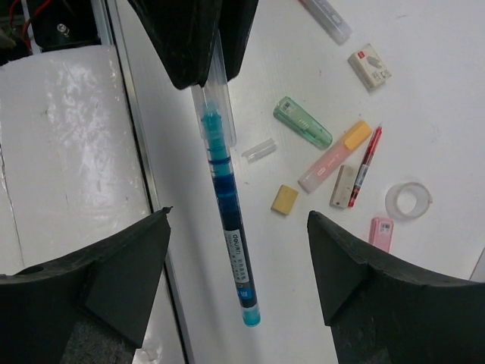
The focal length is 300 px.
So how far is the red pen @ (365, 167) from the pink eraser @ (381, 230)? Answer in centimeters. 8.4 centimeters.
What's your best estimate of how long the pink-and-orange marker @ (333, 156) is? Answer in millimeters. 119 millimeters.
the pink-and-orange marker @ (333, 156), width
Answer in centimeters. 2.4 centimeters.
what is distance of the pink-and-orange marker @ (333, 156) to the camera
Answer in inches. 14.8 inches.
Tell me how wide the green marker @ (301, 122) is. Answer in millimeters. 27 millimeters.
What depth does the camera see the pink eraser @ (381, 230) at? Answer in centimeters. 37.9 centimeters.
